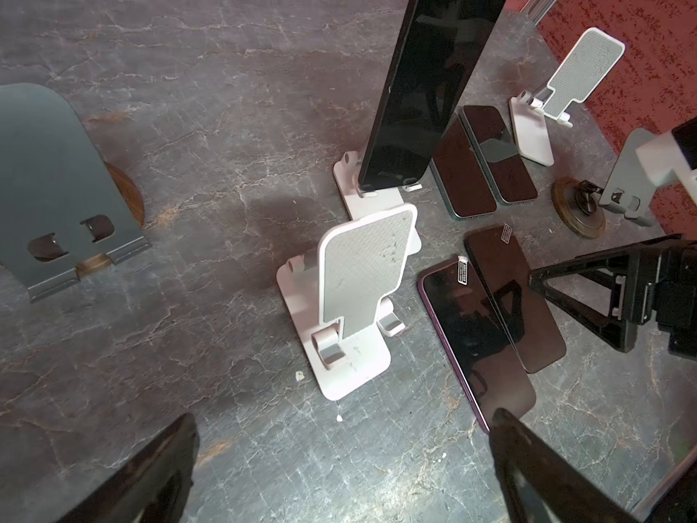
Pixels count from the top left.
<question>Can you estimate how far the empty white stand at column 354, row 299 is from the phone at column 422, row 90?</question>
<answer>Best guess: 14.7 centimetres.</answer>
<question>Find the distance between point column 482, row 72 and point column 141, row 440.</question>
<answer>They're about 60.4 centimetres apart.</answer>
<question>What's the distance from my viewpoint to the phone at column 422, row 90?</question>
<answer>Maybe 21.1 centimetres.</answer>
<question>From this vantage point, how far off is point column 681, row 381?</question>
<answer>38.1 centimetres, roughly.</answer>
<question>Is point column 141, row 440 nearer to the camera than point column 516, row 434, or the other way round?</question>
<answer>Point column 516, row 434.</answer>
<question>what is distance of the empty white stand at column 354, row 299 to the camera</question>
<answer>Close to 18.7 centimetres.</answer>
